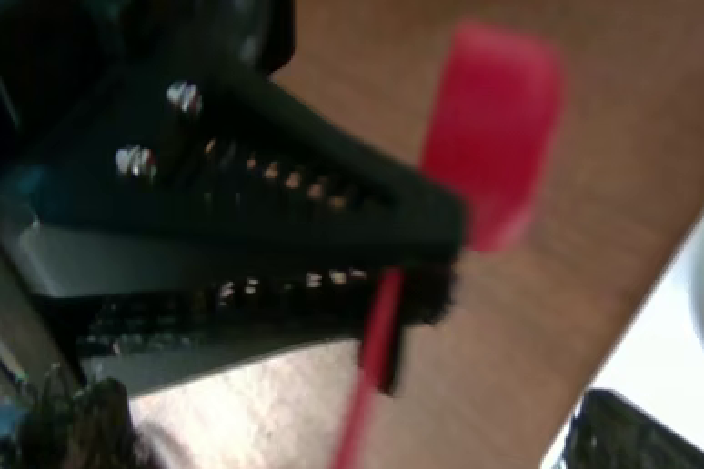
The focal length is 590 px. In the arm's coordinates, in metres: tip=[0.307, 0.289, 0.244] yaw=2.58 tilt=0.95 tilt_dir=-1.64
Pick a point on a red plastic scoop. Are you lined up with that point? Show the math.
Red plastic scoop: at (499, 97)
Going straight down, the gripper lands at: (640, 424)
Error right in the picture ≈ 0.022 m (measured in the arm's xy plane; from this camera angle, the point appears left of the landing spot)
Error up in the picture ≈ 0.061 m
Picture right, in the arm's axes = (cos(yaw), sin(yaw)) = (cos(2.58), sin(2.58)) = (-0.846, 0.533)
Picture up, in the arm's axes = (-sin(yaw), cos(yaw)) = (-0.533, -0.846)
Move = error right · picture right + error up · picture up = 0.022 · (-0.846, 0.533) + 0.061 · (-0.533, -0.846) = (-0.051, -0.040) m
New position = tip + move = (0.307, 0.289) + (-0.051, -0.040) = (0.256, 0.249) m
Length of the move = √((-0.051)² + (-0.040)²) = 0.065 m
Lined up (within 0.02 m)? 0.065 ≥ 0.02, so no
